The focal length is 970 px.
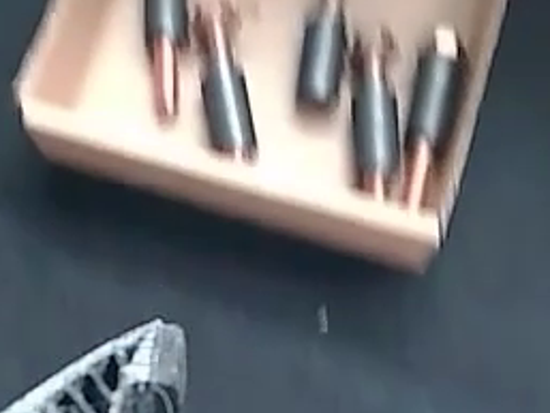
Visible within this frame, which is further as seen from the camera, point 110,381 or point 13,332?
point 13,332

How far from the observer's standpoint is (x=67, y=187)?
0.381m

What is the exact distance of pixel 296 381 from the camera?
0.359 metres

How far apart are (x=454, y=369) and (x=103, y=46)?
7.32 inches

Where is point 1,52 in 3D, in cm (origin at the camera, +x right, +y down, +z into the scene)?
(-11.3, -6.4, 39.6)

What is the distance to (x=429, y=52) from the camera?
1.238 ft

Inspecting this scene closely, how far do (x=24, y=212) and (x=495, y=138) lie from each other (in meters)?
0.189

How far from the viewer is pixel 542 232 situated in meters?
0.380

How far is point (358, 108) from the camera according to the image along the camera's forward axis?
37.2 centimetres

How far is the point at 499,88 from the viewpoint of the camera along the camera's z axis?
0.400 metres

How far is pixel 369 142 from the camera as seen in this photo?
1.206 feet

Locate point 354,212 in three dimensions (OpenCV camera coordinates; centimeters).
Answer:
(2.7, 0.2, 33.5)

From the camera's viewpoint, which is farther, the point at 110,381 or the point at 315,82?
the point at 315,82

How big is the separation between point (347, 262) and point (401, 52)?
0.295 feet

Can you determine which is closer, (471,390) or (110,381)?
(110,381)

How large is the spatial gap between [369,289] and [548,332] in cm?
6.7

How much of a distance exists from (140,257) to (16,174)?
61mm

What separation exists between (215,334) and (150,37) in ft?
0.392

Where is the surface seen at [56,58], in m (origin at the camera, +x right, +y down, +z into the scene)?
(-0.081, -0.055, 0.355)

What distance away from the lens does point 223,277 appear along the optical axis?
1.218ft

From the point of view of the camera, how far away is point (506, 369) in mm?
362
